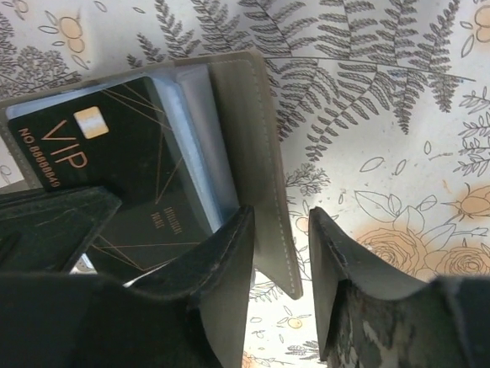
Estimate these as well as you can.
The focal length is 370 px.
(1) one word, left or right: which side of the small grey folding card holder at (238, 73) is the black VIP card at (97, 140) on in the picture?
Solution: left
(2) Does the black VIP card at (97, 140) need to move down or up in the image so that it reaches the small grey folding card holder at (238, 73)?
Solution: up
